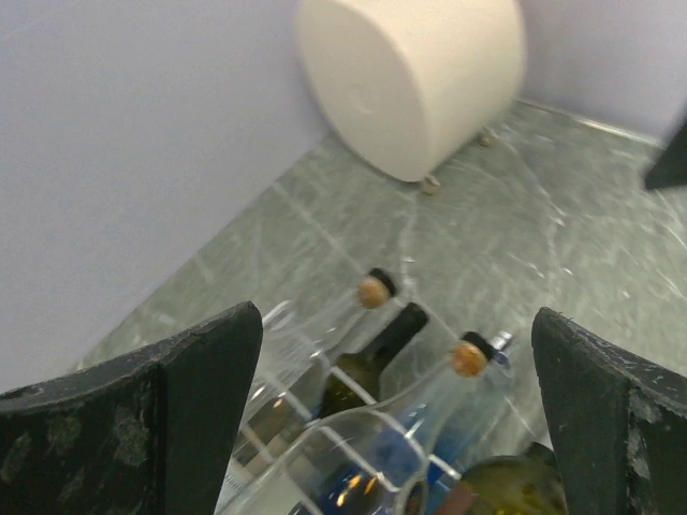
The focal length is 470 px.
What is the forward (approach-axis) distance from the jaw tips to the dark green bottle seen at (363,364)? 0.117 m
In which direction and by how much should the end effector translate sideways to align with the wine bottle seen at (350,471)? left 0.031 m
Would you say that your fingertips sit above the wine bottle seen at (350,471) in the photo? yes
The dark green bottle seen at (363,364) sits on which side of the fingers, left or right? left
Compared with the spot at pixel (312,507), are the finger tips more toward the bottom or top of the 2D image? top
